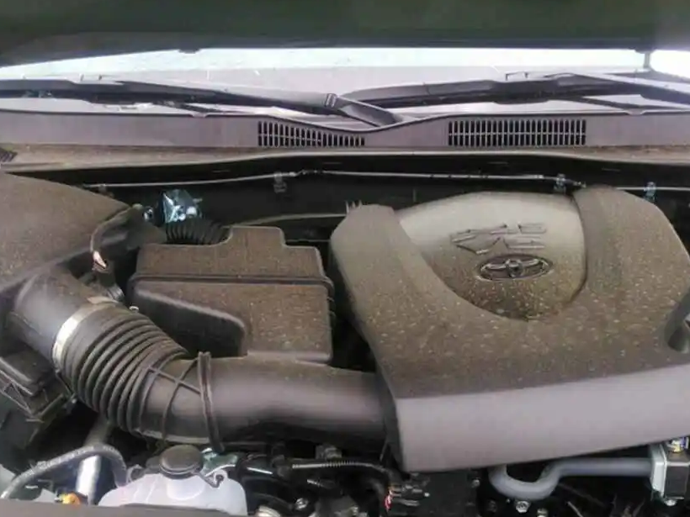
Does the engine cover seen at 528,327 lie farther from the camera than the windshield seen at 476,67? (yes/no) no
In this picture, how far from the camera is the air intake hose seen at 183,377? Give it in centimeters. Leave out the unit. 142.8
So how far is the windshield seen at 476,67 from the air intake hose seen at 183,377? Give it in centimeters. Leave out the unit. 77.2
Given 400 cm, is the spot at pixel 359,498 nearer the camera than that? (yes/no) yes
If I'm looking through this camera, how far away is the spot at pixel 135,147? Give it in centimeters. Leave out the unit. 193.2
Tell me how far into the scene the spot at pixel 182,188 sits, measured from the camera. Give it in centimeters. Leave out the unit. 187.8
